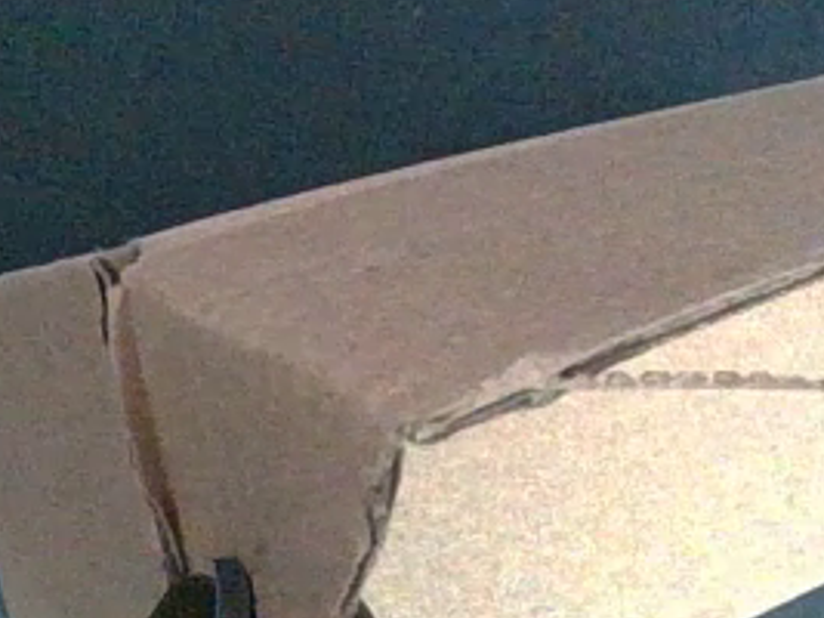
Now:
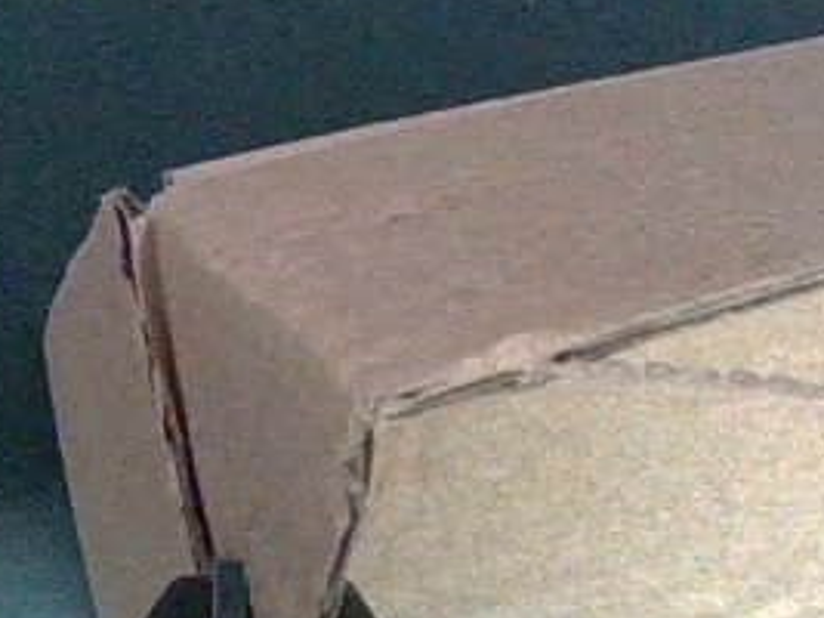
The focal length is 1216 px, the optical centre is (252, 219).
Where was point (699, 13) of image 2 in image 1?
[572, 48]
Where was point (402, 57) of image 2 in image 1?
[306, 83]
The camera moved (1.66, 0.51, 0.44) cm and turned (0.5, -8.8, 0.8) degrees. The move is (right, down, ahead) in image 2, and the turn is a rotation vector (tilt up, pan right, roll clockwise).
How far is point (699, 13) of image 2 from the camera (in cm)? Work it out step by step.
Same point in image 1: (572, 48)
Lens distortion: small
Corrected for the turn = (572, 48) rotated by (-0.5, 8.8, -0.8) degrees = (779, 44)
Disparity in x = 779 - 699 = 80 px
Pixels from centre = 779 - 252 = 527 px
Depth = (focal length * move right - pixels from centre * move ahead) / disparity = (1216 * 1.66 - 527 * 0.44) / 80 = (2018.56 - 231.88) / 80 = 1786.68 / 80 = 22.3 cm
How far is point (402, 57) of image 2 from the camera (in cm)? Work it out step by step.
Same point in image 1: (306, 83)
Lens distortion: small
Corrected for the turn = (306, 83) rotated by (-0.5, 8.8, -0.8) degrees = (494, 89)
Disparity in x = 494 - 402 = 92 px
Pixels from centre = 494 - 252 = 242 px
Depth = (focal length * move right - pixels from centre * move ahead) / disparity = (1216 * 1.66 - 242 * 0.44) / 92 = (2018.56 - 106.48) / 92 = 1912.08 / 92 = 20.8 cm
